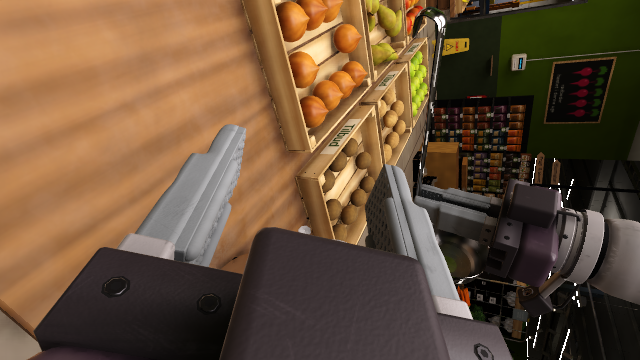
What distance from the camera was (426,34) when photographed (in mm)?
5422

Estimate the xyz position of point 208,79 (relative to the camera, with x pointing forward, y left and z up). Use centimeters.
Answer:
(48.9, 16.9, 15.3)

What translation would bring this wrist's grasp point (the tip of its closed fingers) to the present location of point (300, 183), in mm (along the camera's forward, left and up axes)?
(562, 39, -13)

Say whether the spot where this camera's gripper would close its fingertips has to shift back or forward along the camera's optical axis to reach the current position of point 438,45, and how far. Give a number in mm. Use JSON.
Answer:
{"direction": "forward", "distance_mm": 95}

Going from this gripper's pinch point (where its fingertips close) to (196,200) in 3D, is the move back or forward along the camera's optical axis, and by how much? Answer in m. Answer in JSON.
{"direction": "back", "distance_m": 0.059}

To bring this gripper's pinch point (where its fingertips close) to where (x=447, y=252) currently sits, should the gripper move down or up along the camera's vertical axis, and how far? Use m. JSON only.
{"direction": "down", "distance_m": 0.101}

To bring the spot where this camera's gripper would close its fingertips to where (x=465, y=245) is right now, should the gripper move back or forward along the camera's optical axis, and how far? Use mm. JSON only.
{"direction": "forward", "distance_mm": 265}

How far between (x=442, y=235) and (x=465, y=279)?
0.080 m

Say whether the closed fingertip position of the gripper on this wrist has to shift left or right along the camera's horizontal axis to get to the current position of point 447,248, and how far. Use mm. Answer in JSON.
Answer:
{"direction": "right", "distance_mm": 176}

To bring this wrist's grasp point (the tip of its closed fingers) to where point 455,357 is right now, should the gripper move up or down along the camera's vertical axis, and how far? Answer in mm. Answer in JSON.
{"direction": "down", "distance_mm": 43}

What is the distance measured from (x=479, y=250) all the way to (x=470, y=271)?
0.094 ft

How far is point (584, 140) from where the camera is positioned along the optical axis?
605.9 cm

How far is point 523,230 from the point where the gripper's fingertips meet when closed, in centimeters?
24.5

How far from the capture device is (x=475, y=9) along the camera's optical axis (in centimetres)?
909.6

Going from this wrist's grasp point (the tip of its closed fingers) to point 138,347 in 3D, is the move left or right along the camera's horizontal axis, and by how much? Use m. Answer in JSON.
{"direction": "left", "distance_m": 0.026}

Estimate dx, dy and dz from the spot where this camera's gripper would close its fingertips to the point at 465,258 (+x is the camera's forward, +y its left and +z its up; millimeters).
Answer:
(259, -193, -107)

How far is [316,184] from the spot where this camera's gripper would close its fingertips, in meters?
0.543

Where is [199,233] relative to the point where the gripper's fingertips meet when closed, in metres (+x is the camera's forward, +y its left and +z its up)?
(-0.067, 0.029, -0.020)

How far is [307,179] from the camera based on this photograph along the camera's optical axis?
2.312 ft

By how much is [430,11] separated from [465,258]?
306 millimetres
